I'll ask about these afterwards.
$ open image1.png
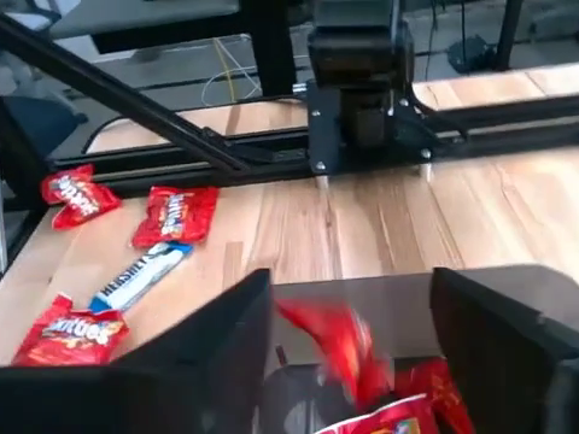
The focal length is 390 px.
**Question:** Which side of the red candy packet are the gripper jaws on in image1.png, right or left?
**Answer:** right

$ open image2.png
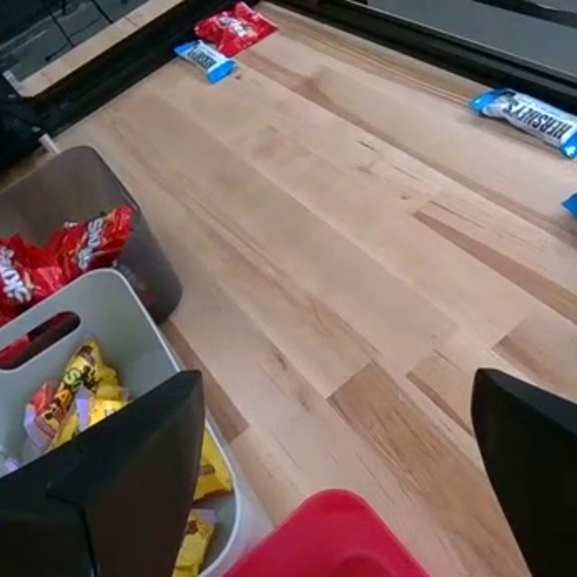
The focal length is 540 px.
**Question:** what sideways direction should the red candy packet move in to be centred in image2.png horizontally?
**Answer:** right

